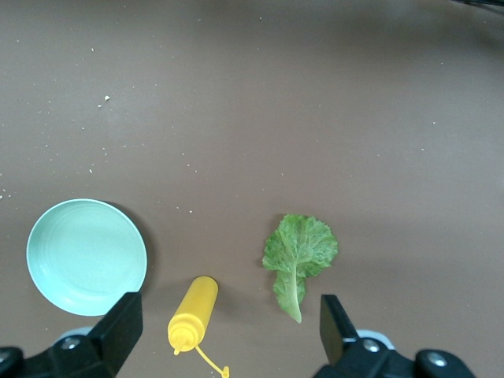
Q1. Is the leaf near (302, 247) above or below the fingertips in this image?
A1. Above.

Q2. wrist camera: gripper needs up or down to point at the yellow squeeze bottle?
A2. Down.

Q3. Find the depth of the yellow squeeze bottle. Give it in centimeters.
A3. About 37.3 cm.

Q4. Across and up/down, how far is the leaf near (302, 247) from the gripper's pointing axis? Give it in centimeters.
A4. Right: 9.2 cm and down: 7.1 cm.

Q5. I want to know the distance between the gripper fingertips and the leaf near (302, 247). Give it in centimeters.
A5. About 34.4 cm.

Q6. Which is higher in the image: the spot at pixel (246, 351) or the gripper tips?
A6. The gripper tips.

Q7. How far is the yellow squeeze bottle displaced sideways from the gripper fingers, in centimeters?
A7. Left: 6.9 cm.

